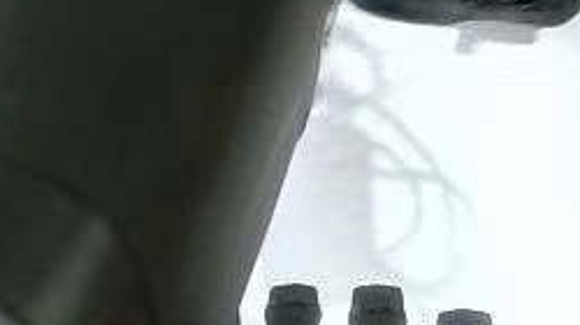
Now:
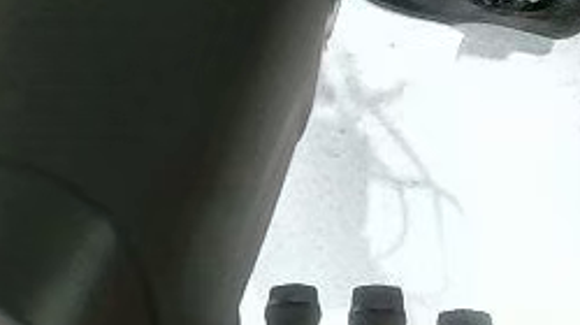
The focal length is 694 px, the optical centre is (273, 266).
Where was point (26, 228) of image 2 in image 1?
on the gripper
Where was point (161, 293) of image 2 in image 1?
on the gripper
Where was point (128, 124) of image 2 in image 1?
on the gripper
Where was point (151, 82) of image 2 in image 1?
on the gripper
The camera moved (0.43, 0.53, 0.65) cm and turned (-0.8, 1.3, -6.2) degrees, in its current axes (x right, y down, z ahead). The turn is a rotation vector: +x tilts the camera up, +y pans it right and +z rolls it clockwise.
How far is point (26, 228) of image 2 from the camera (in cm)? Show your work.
In image 1: it moves with the camera, so can't triangulate
Depth ≈ 5.0 cm
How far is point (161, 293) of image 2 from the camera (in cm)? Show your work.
In image 1: it moves with the camera, so can't triangulate
Depth ≈ 5.5 cm
